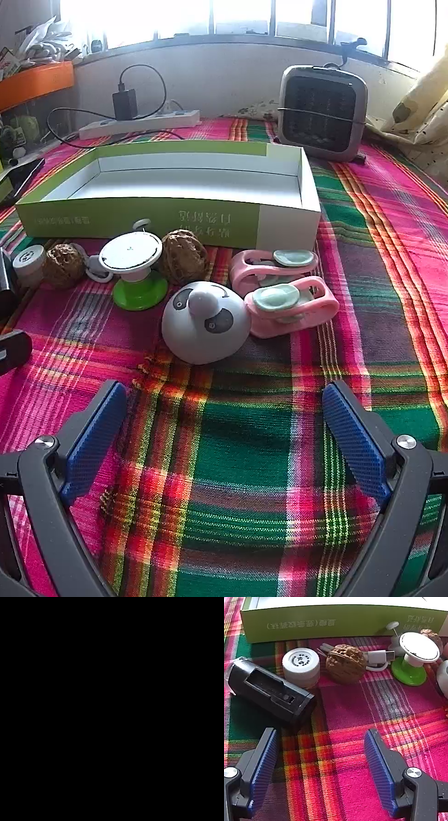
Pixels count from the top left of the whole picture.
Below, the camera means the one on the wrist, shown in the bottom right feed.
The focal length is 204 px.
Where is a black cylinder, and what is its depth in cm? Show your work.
Position in the image: (271, 690)
Edge pixels: (260, 706), (277, 675)
Apparent span = sqrt((277 - 260)**2 + (706 - 675)**2) = 35 px
Real span ~ 2.3 cm
Depth = focal length * real span / apparent span = 204 * 2.3 / 35 = 13.4 cm
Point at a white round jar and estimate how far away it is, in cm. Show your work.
Position in the image: (301, 667)
Edge pixels: (282, 670), (320, 666)
Apparent span = sqrt((320 - 282)**2 + (670 - 666)**2) = 38 px
Real span ~ 2.6 cm
Depth = focal length * real span / apparent span = 204 * 2.6 / 38 = 14.0 cm
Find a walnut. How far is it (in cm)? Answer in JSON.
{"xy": [344, 668], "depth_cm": 14.1}
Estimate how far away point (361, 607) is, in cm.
16.2
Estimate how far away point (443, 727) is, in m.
0.130
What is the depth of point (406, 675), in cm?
15.6
